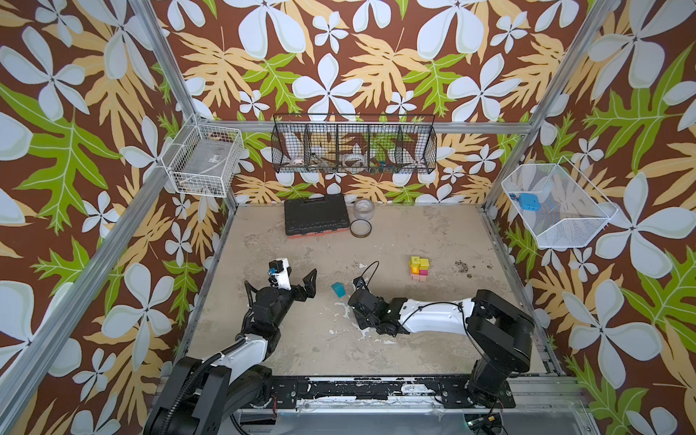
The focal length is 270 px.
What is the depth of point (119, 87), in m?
0.64
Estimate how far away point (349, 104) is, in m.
0.90
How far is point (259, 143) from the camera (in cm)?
101.1
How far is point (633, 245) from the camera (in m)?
0.61
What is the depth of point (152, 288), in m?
0.74
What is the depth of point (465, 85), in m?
0.85
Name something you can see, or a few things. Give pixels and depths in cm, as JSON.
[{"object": "black red tool case", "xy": [309, 216], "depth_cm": 113.0}, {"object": "white mesh basket", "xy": [561, 207], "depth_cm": 83.1}, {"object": "blue object in basket", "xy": [530, 202], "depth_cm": 87.4}, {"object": "teal triangular block", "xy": [339, 289], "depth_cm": 96.0}, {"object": "white wire basket", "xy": [202, 160], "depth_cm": 86.6}, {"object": "black base rail", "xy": [452, 391], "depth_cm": 75.8}]
